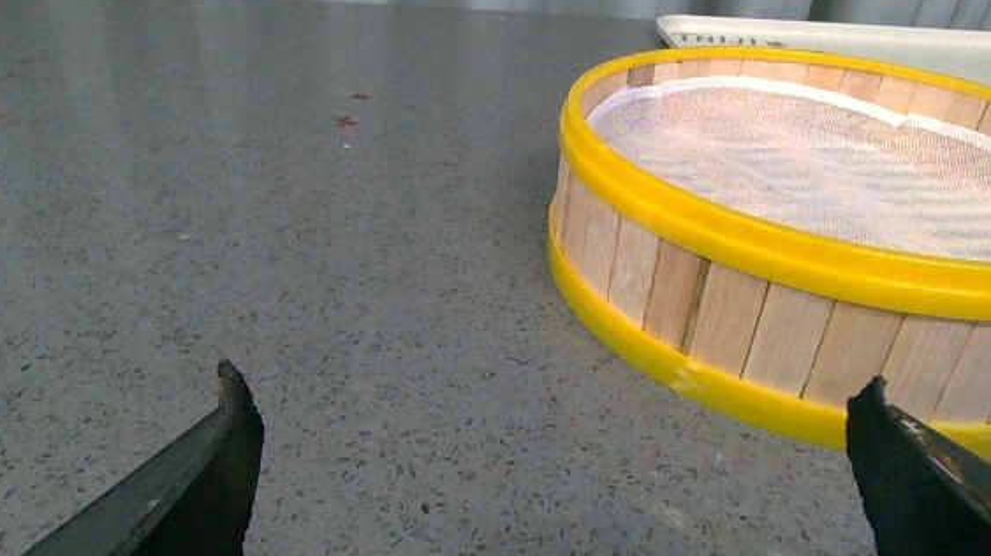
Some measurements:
Input: The steamer basket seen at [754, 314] is on the left or the right of the end effector?
Output: right
Input: Distance from the jaw tips to the steamer basket along the approach axis? Use cm.
Output: 9.4 cm
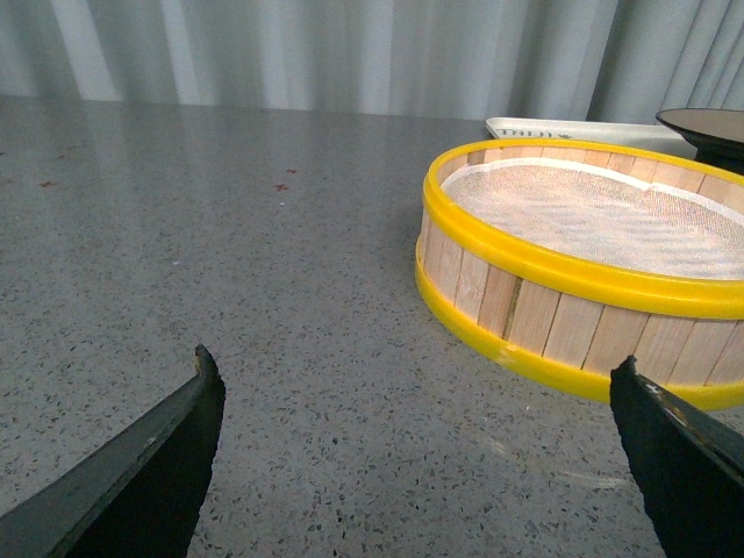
Input: The steamer basket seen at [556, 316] is on the left or the right of the end effector?
Output: right
Input: Distance from the jaw tips to the steamer basket along the approach axis? Use cm.
Output: 9.4 cm
